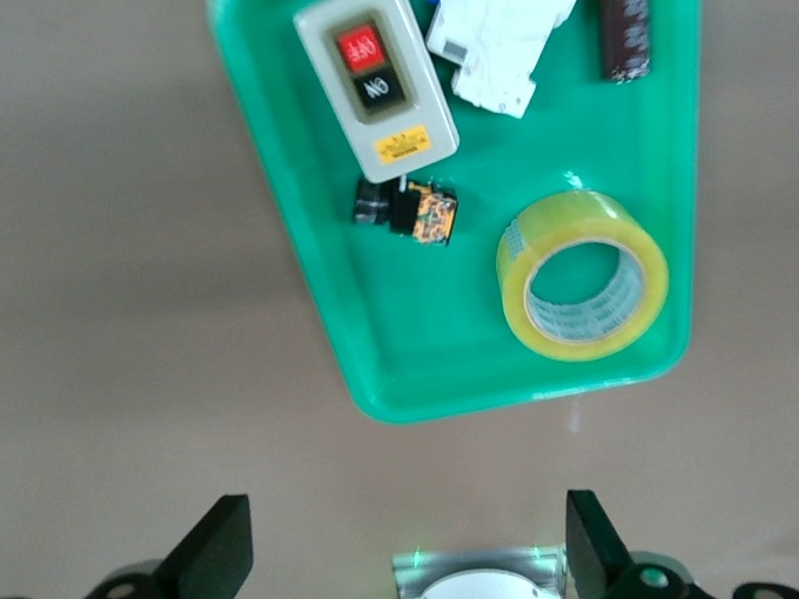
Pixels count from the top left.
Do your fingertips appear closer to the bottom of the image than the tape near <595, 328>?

Yes.

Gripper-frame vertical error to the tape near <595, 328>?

2.3cm up.

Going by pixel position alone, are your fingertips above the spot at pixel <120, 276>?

No.

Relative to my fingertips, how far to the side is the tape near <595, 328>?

11.8cm right.

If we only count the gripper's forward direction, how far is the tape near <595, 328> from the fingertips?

22.3cm.

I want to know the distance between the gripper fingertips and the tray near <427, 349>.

27.0cm.

